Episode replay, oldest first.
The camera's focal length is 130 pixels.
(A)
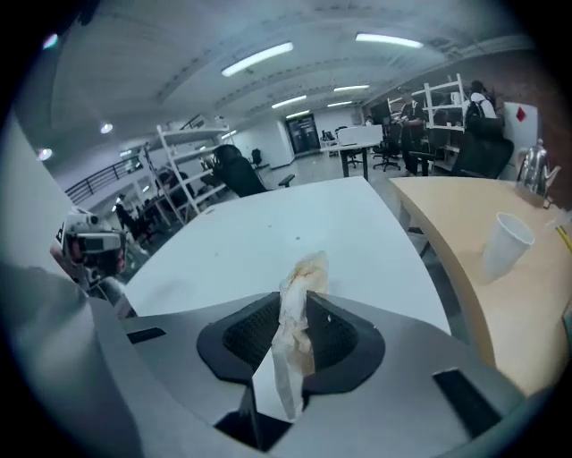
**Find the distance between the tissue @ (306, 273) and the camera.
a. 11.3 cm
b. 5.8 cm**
a. 11.3 cm

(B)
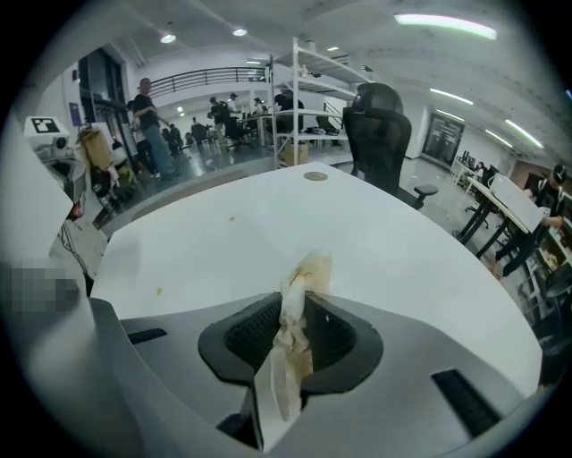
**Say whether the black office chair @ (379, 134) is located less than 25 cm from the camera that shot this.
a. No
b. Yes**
a. No

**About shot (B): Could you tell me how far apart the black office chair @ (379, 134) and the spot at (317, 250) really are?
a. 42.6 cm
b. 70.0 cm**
b. 70.0 cm

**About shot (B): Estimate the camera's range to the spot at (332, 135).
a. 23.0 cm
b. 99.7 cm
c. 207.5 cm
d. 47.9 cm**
c. 207.5 cm

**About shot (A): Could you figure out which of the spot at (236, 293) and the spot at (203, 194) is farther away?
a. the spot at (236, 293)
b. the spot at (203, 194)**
b. the spot at (203, 194)

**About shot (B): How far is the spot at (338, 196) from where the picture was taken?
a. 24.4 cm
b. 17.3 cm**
a. 24.4 cm

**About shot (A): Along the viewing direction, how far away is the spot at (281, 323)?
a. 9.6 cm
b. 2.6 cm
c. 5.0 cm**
a. 9.6 cm

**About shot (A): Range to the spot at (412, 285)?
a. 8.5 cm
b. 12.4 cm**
b. 12.4 cm

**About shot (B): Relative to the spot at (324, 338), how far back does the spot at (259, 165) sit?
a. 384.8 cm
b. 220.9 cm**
b. 220.9 cm

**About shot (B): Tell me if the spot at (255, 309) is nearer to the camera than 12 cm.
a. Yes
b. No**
a. Yes

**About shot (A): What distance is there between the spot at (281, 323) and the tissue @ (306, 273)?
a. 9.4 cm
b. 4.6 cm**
b. 4.6 cm

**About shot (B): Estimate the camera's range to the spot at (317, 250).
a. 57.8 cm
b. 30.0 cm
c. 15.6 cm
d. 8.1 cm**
c. 15.6 cm

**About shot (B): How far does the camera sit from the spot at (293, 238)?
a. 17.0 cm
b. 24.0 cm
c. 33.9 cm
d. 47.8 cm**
a. 17.0 cm

